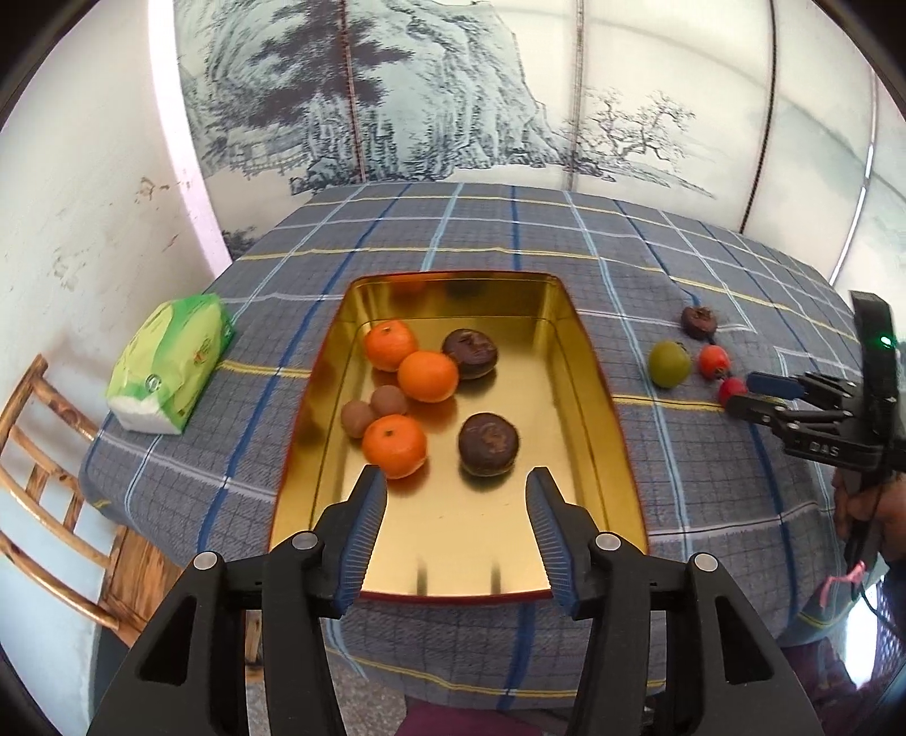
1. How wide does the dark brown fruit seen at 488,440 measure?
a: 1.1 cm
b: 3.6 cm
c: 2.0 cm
b
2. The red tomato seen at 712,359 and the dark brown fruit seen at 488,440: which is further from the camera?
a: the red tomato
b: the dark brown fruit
a
